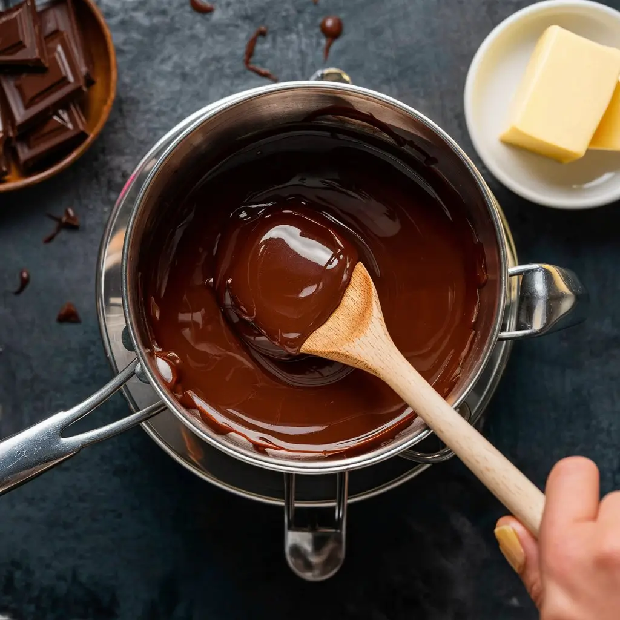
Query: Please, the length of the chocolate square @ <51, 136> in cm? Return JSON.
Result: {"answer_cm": 3.9}
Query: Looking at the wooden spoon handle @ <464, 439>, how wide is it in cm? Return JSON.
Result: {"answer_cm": 1.2}
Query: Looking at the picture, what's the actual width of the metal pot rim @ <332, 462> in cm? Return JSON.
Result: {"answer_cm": 15.9}
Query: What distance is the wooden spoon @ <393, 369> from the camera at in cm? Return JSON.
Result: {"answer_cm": 43.2}
